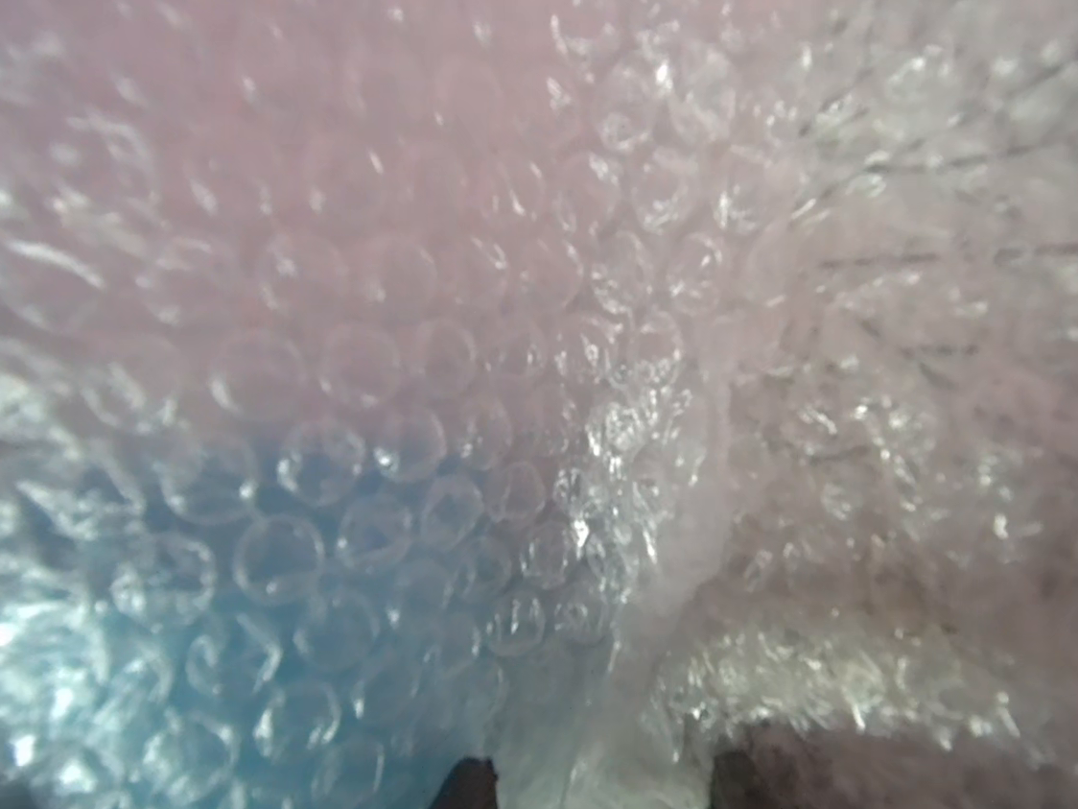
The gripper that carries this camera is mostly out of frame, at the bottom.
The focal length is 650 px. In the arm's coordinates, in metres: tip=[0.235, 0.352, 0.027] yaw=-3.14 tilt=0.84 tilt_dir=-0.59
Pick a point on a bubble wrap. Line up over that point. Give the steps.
Bubble wrap: pixel (888, 197)
Going straight down, the gripper lands at: (644, 774)
Offset right in the picture ~ 0.035 m
Offset up in the picture ~ 0.077 m
Picture right, in the arm's axes = (cos(yaw), sin(yaw)) = (cos(-3.14), sin(-3.14)) = (-1.000, -0.002)
Picture up, in the arm's axes = (-sin(yaw), cos(yaw)) = (0.002, -1.000)
Move = offset right * picture right + offset up * picture up = 0.035 * (-1.000, -0.002) + 0.077 * (0.002, -1.000) = (-0.035, -0.077) m
Goal = tip + move = (0.235, 0.352) + (-0.035, -0.077) = (0.200, 0.275) m
Length of the move = sqrt((-0.035)**2 + (-0.077)**2) = 0.085 m
Lined up before the move (within 0.02 m)? 0.085 >= 0.02, so no
